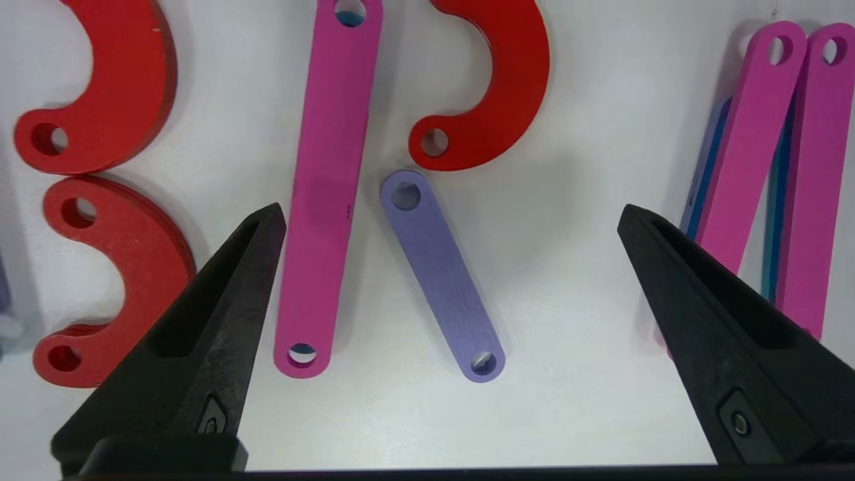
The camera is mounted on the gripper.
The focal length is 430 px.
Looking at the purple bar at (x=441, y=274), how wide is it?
0.018 metres

